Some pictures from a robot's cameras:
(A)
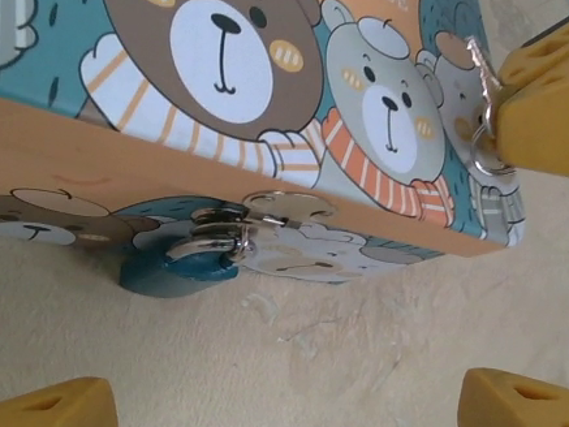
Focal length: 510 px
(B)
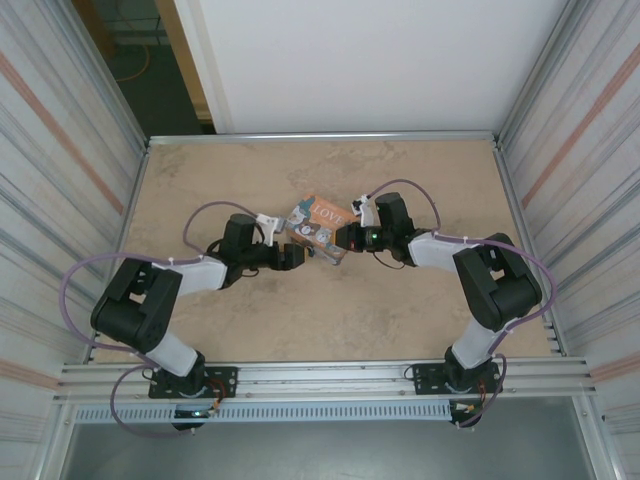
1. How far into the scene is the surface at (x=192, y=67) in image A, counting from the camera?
Roughly 8.8 centimeters from the viewpoint.
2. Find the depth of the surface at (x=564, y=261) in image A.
The surface at (x=564, y=261) in image A sits about 34.5 centimeters away.
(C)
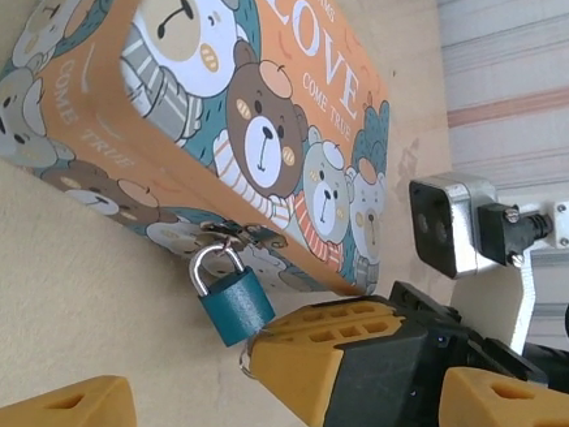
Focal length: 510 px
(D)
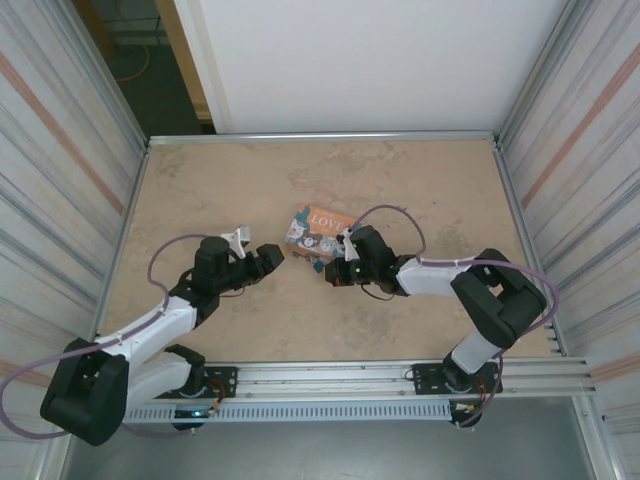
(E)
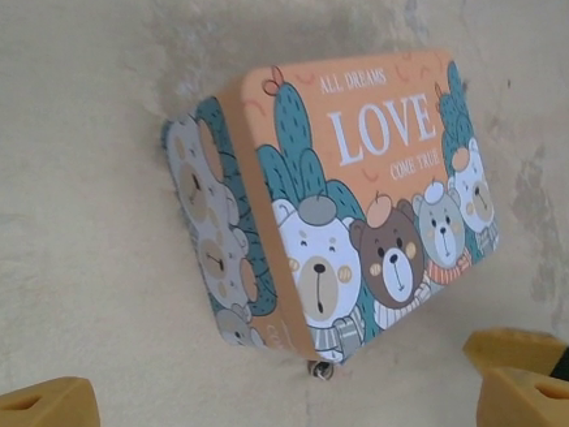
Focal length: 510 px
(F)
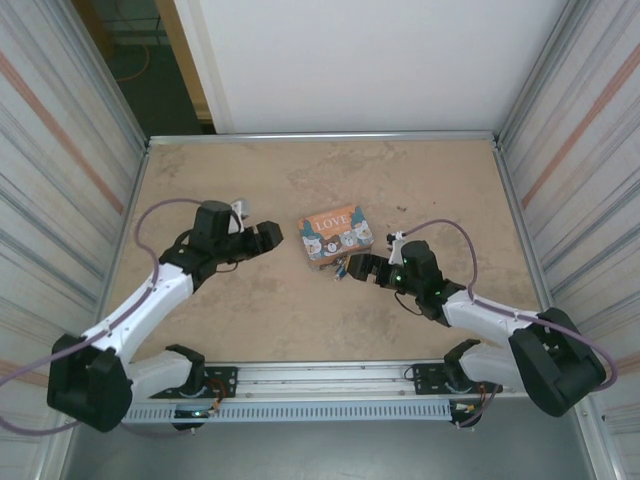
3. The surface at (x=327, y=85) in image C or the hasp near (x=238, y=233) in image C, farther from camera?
Farther: the surface at (x=327, y=85) in image C
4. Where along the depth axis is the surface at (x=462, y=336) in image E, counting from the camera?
41.2 centimeters or so.
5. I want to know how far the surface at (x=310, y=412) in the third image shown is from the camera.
Roughly 20.1 centimeters.
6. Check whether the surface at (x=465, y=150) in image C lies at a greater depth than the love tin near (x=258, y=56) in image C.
yes
